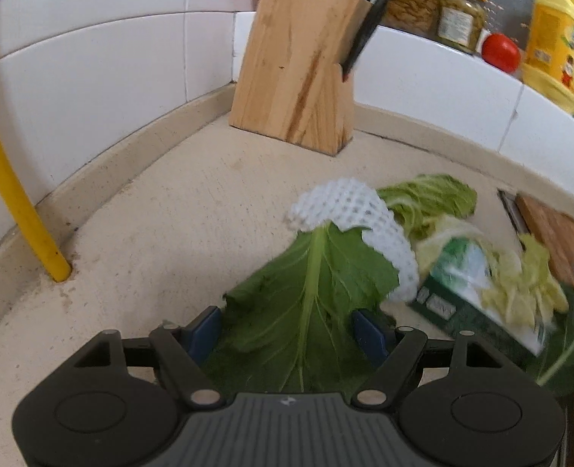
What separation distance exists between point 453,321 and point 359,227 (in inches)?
3.42

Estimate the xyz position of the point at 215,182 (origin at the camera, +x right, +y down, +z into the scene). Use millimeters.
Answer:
(-69, -49, 267)

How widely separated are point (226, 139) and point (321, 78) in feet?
0.458

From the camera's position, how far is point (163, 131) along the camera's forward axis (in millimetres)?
294

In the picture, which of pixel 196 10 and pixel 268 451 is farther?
pixel 196 10

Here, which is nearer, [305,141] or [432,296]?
[432,296]

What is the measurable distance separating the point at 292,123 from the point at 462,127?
262 mm

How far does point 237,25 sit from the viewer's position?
0.356 metres

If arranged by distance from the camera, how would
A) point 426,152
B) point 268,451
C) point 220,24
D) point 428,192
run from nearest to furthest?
1. point 268,451
2. point 428,192
3. point 220,24
4. point 426,152

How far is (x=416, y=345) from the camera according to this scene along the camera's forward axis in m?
0.083

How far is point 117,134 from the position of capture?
0.240 meters

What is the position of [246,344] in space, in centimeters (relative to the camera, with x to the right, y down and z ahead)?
(-2.2, 6.1, 14.6)

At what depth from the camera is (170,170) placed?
280 mm

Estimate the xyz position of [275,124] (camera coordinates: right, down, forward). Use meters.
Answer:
(-0.014, -0.135, 0.336)

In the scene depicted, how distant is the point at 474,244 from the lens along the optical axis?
0.169 metres

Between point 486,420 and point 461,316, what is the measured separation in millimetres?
125

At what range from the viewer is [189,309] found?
16.5 cm

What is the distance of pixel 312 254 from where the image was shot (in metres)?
0.172

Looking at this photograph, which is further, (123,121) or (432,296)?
(123,121)

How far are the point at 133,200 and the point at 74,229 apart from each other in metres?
0.065

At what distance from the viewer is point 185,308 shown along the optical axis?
0.544ft

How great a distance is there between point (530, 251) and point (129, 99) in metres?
0.382

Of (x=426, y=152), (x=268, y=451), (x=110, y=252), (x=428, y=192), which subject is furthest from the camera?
(x=426, y=152)
